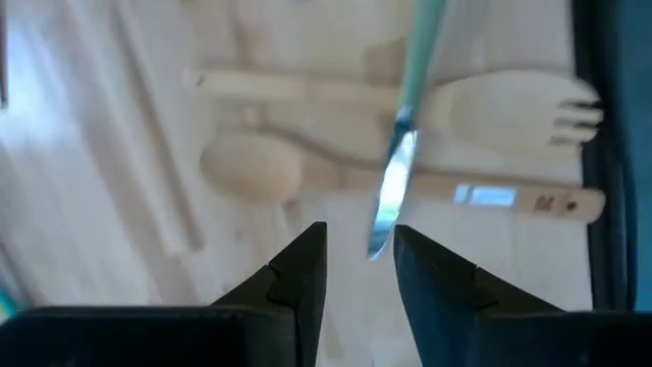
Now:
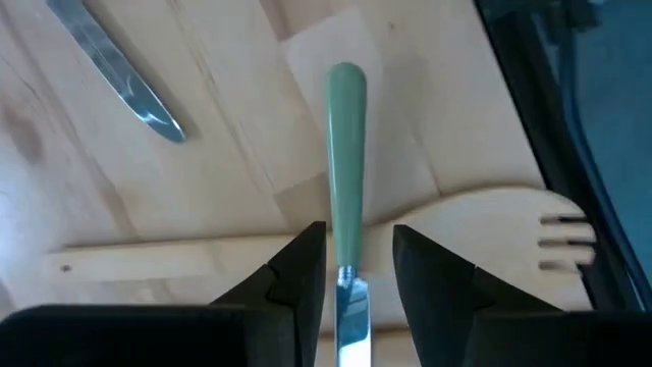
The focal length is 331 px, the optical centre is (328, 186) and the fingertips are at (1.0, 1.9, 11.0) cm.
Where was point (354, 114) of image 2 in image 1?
out of view
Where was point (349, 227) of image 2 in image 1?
[417, 79]
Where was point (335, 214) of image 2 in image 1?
[406, 68]
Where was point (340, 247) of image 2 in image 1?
[406, 94]
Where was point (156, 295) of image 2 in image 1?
[256, 116]
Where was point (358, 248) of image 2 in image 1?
[418, 98]
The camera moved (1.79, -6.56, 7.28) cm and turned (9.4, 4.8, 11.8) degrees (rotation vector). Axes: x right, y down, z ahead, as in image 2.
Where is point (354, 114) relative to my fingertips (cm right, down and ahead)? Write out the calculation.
Match in image 1: out of view, so can't triangulate
Depth ≈ 15.6 cm
Right of the camera = (x - centre x) * depth / focal length = (354 - 328) * 15.6 / 331 = 1.2 cm
Down from the camera = (y - centre y) * depth / focal length = (114 - 186) * 15.6 / 331 = -3.4 cm
From the fingertips = (right, down, depth) - fingertips = (1.2, -3.4, 15.6) - (1.0, 1.9, 11.0) = (0.2, -5.3, 4.6) cm
Between the fingers? no
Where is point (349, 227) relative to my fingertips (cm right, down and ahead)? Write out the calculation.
Match in image 1: (417, 79)
Lens distortion: small
Corrected for the turn = (417, 79) rotated by (-9.4, -4.8, -11.8) degrees = (368, 125)
Parallax in y = 125 - 227 = -102 px
Pixels from centre = 125 - 186 = -61 px
Depth = (focal length * move down - pixels from centre * move ahead) / parallax = (331 * (-6.56) - (-61) * 7.28) / (-102) = (-2171.36 - (-444.08)) / (-102) = -1727.28 / (-102) = 16.9 cm
Right of the camera = (x - centre x) * depth / focal length = (349 - 328) * 16.9 / 331 = 1.1 cm
Down from the camera = (y - centre y) * depth / focal length = (227 - 186) * 16.9 / 331 = 2.1 cm
From the fingertips = (right, down, depth) - fingertips = (1.1, 2.1, 16.9) - (1.0, 1.9, 11.0) = (0.1, 0.2, 5.9) cm
Between the fingers? no
